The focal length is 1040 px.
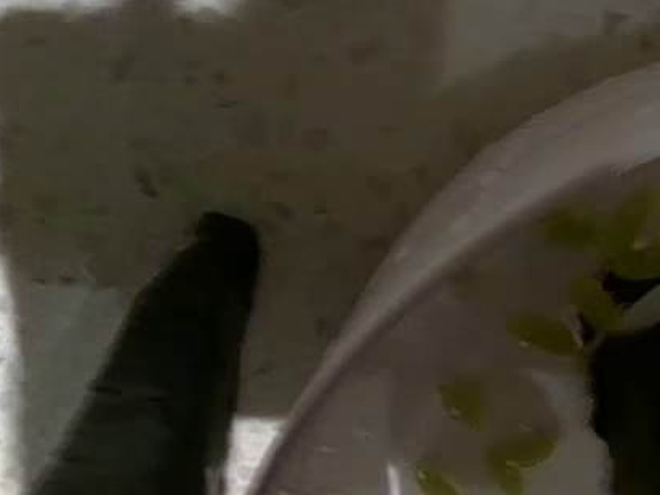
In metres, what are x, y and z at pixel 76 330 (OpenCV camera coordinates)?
(-0.039, 0.013, 0.158)

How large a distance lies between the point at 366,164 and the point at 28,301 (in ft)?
0.180

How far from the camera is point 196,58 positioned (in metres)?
0.140

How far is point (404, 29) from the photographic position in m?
0.138

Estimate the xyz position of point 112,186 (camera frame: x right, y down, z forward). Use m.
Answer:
(-0.031, -0.008, 0.148)

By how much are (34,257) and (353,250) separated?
0.153 ft

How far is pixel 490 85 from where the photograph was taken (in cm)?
14.0

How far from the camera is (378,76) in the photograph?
140mm

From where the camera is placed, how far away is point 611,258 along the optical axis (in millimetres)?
138

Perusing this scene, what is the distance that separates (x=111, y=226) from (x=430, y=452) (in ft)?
0.183

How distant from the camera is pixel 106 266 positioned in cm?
15.3

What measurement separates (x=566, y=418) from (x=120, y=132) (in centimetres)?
7.3

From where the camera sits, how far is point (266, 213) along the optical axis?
14.9 centimetres

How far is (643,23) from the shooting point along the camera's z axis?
136mm

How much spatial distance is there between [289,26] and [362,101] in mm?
14

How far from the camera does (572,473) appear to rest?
15.0 cm

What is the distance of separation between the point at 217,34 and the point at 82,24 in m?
0.018

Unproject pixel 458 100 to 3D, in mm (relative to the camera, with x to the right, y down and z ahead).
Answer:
(17, -19, 141)
